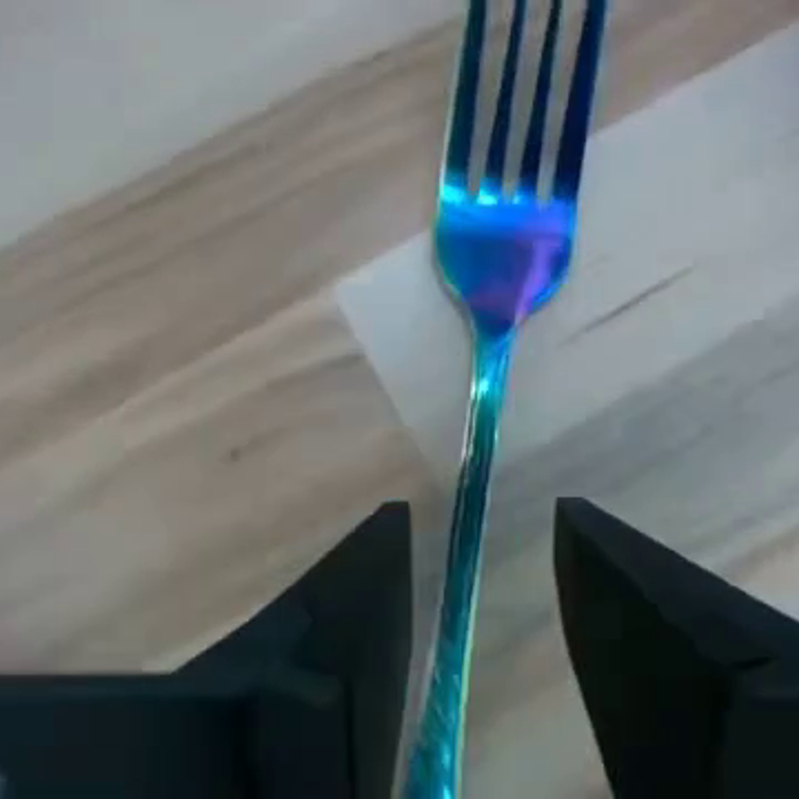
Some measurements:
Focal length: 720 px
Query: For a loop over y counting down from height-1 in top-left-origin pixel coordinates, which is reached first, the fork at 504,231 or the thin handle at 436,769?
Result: the thin handle
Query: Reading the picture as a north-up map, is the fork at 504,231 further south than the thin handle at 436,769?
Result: no
